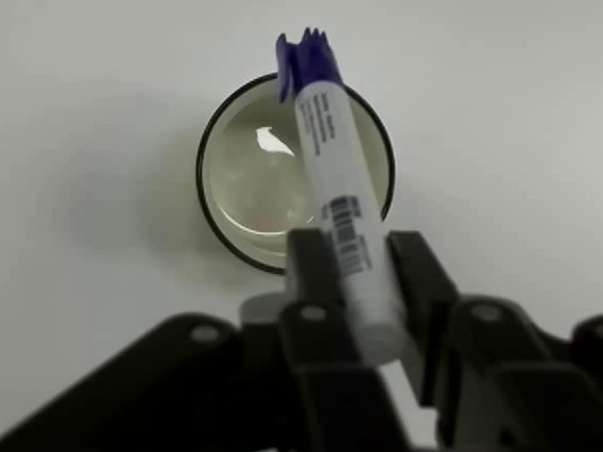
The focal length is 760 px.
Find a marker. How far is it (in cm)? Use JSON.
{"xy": [308, 69], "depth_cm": 20.3}
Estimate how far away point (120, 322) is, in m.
0.43
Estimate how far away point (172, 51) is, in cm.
43.6
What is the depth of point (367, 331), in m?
0.15
